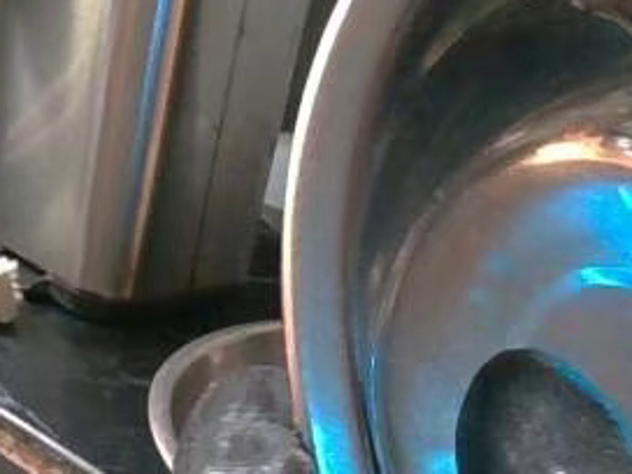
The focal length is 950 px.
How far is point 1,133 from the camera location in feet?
1.337

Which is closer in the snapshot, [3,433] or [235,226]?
[3,433]

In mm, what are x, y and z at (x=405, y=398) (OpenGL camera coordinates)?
(13, -23, -129)

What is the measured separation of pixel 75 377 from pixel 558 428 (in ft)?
0.920

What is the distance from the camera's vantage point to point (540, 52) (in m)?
0.144

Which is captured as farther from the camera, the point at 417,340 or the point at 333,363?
the point at 417,340

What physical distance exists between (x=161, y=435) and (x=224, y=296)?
17.6cm

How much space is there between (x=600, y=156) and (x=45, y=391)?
22.6 cm

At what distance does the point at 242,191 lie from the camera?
418mm

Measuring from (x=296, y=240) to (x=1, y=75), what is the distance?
0.350 metres

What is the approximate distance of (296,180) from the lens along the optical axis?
0.092 m

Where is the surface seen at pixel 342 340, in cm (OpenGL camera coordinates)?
(0.2, -1.0, -8.6)

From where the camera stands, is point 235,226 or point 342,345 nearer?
point 342,345

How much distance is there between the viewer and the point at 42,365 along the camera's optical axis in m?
0.336

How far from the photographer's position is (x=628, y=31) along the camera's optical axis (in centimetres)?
14.9

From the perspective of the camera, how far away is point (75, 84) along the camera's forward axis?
0.381 metres

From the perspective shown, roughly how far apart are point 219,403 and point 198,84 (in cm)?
31.4

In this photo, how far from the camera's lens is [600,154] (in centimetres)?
15.6

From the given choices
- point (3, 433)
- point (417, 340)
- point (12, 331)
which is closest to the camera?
point (417, 340)

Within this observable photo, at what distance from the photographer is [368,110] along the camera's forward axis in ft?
0.317

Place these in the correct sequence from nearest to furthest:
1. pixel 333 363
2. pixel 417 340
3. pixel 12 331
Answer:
1. pixel 333 363
2. pixel 417 340
3. pixel 12 331

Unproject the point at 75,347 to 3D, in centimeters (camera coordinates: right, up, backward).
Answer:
(-9.3, -4.3, -35.5)
